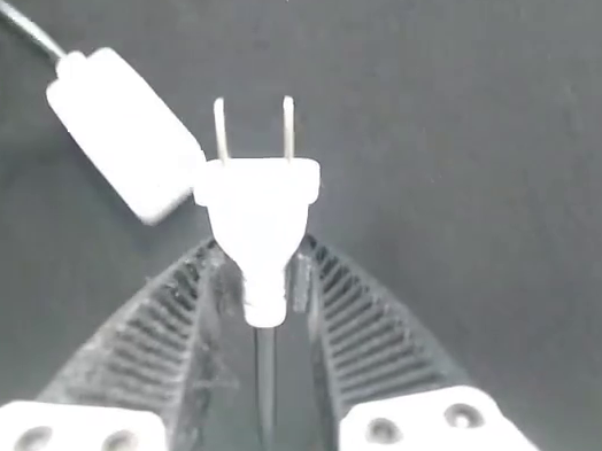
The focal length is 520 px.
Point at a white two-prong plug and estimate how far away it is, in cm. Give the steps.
Location: (256, 199)
Edges: (194, 193), (306, 220)
Size in the image = √((306 - 194)² + (220 - 193)²) = 115 px
True size ≈ 2.5 cm
Distance from the camera = focal length × true size / size in the image = 520 × 2.5 / 115 = 11.3 cm
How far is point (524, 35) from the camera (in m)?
0.230
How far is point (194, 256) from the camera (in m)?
0.115
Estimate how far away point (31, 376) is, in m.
0.174
